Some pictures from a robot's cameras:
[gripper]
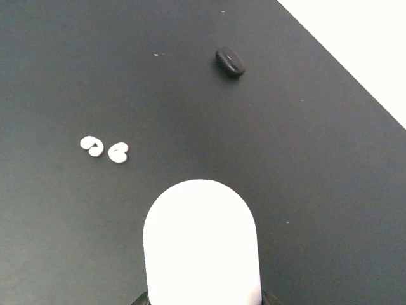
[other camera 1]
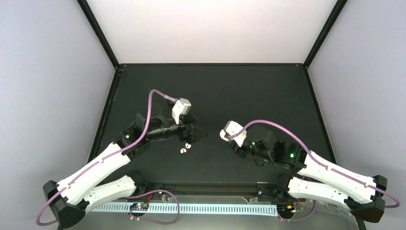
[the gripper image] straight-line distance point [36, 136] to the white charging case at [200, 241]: 13 inches
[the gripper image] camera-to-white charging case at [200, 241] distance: 3 inches
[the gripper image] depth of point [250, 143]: 17 inches
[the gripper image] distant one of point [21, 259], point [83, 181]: point [83, 181]
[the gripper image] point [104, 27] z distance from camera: 19 inches
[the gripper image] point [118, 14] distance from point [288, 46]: 14 inches
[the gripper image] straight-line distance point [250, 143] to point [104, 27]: 13 inches
